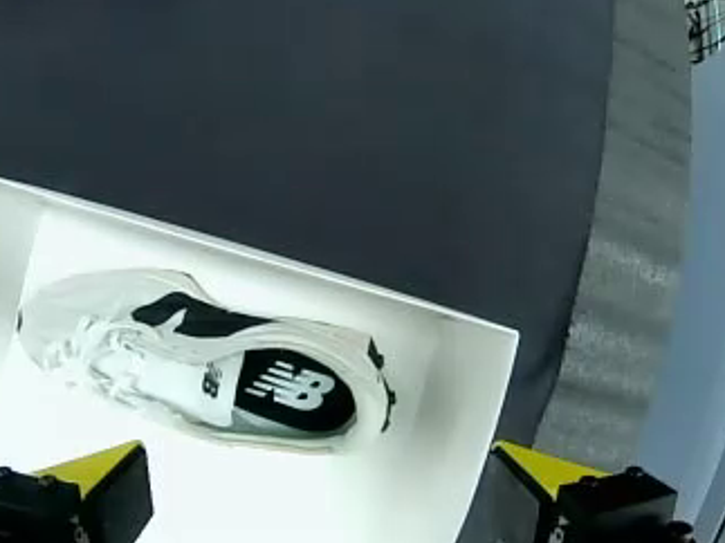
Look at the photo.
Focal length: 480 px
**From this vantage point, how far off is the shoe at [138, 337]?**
Approximately 0.290m

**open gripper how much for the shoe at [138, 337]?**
Approximately 0.082m

